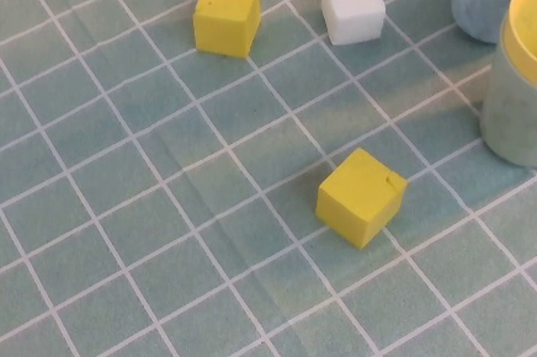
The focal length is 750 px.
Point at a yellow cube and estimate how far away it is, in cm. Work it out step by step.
Pixel: (228, 5)
Opposite edges: (194, 10), (259, 21)
Size in the image = √((259 - 194)² + (21 - 10)²) = 66 px
Real size ≈ 4.6 cm
Distance = focal length · real size / size in the image = 750 · 4.6 / 66 = 52.3 cm
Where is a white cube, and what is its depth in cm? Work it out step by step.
Pixel: (354, 6)
Opposite edges: (323, 13), (383, 4)
Size in the image = √((383 - 323)² + (13 - 4)²) = 61 px
Real size ≈ 3.9 cm
Distance = focal length · real size / size in the image = 750 · 3.9 / 61 = 48.0 cm
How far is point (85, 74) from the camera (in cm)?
52.1
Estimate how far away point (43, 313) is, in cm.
44.2
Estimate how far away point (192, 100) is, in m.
0.50
